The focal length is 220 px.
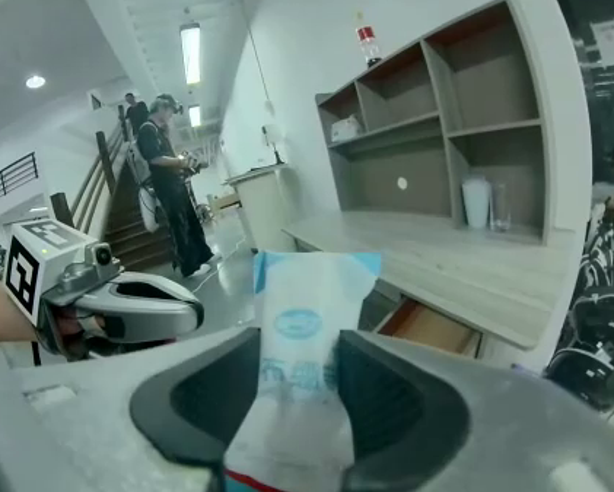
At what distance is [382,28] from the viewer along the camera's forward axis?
0.567 metres

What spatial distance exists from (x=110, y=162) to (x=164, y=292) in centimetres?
513.3

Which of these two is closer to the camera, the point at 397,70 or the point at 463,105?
the point at 463,105

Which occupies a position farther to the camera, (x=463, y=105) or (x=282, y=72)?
(x=282, y=72)

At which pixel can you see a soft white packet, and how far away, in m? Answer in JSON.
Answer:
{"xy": [298, 346], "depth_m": 0.109}

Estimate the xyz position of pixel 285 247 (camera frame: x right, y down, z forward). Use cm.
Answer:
(-15.7, 1.2, 157.9)

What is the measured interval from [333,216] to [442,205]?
501 millimetres

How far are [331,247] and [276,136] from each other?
1387 millimetres

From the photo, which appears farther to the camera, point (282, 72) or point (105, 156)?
point (105, 156)

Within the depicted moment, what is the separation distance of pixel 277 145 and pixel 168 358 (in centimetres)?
193.8

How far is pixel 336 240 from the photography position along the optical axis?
763 mm

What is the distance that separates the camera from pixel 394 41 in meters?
0.565

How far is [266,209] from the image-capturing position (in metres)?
1.459

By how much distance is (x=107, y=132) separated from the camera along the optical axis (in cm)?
325.8

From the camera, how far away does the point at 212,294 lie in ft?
5.111

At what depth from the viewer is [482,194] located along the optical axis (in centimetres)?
50.5

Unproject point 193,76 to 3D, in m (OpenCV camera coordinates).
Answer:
(-1.490, -2.165, 2.153)

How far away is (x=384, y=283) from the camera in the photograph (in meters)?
0.472
